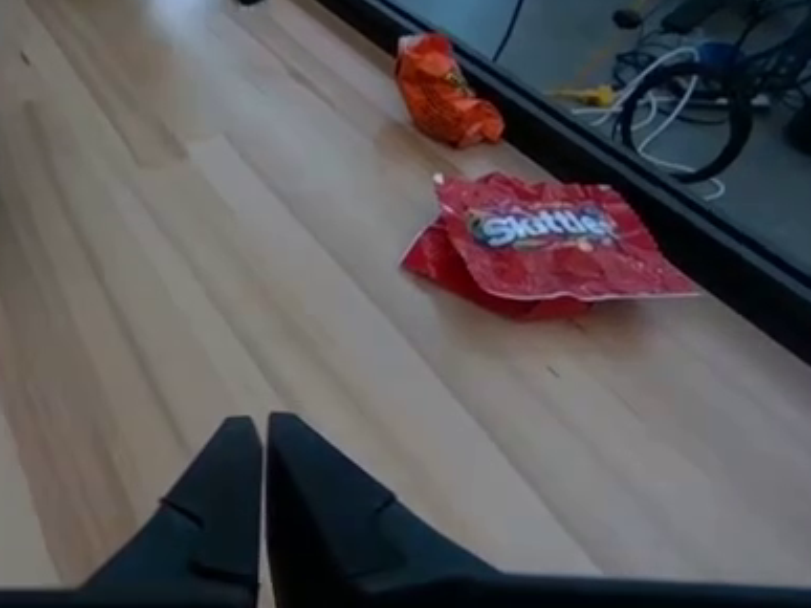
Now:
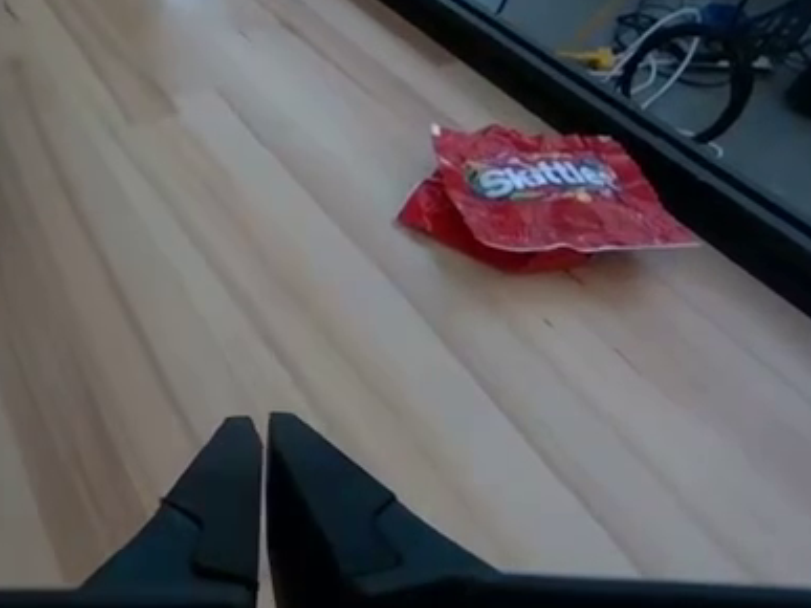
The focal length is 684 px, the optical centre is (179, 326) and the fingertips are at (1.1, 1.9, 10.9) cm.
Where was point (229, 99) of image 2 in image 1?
[237, 145]
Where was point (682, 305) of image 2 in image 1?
[684, 353]
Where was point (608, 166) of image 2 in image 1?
[609, 215]
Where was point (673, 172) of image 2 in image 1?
[672, 221]
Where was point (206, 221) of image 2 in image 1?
[214, 264]
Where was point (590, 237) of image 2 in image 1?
[592, 286]
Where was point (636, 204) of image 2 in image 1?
[636, 253]
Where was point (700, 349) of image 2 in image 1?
[703, 398]
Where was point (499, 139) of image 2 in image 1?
[501, 187]
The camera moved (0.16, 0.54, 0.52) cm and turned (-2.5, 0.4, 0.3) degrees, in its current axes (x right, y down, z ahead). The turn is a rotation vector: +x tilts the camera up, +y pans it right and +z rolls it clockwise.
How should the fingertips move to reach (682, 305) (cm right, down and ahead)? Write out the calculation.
Match in image 1: (684, 353)
Lens distortion: small
With the camera's turn undone = (684, 353) rotated by (2.5, -0.4, -0.3) degrees = (676, 320)
Shift in y = 320 - 305 = 15 px
Pixels from centre = 320 - 326 = -6 px
Depth = (focal length * move down - pixels from centre * move ahead) / shift = (684 * 0.54 - (-6) * 0.52) / 15 = (369.36 - (-3.12)) / 15 = 372.48 / 15 = 24.8 cm
Right of the camera ~ 18.5 cm
Down from the camera ~ -0.8 cm
Offset = (right, down, depth) - fingertips = (18.5, -0.8, 24.8) - (1.1, 1.9, 10.9) = (17.4, -2.7, 13.9) cm
If I closed now, would that point be between the fingertips? no
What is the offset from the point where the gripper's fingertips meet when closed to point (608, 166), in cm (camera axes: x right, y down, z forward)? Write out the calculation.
Match in image 1: (609, 215)
Lens distortion: small
With the camera's turn undone = (609, 215) rotated by (2.5, -0.4, -0.3) degrees = (605, 182)
Shift in y = 182 - 166 = 16 px
Pixels from centre = 182 - 326 = -144 px
Depth = (focal length * move down - pixels from centre * move ahead) / shift = (684 * 0.54 - (-144) * 0.52) / 16 = (369.36 - (-74.88)) / 16 = 444.24 / 16 = 27.8 cm
Right of the camera ~ 17.6 cm
Down from the camera ~ -6.6 cm
Offset = (right, down, depth) - fingertips = (17.6, -6.6, 27.8) - (1.1, 1.9, 10.9) = (16.5, -8.5, 16.9) cm
If I closed now, would that point be between the fingertips? no
